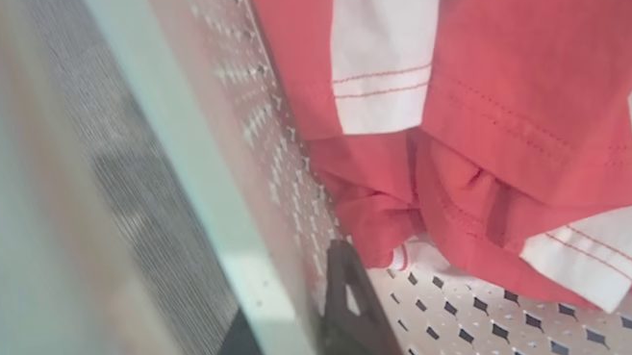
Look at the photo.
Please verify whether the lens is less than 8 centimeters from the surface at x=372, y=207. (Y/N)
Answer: N.
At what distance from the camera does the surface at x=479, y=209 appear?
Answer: 14 centimeters.
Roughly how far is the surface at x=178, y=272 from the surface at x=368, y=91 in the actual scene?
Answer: 30 centimeters.
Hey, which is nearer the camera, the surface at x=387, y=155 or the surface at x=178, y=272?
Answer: The surface at x=387, y=155.
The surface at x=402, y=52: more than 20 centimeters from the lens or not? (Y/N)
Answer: N.
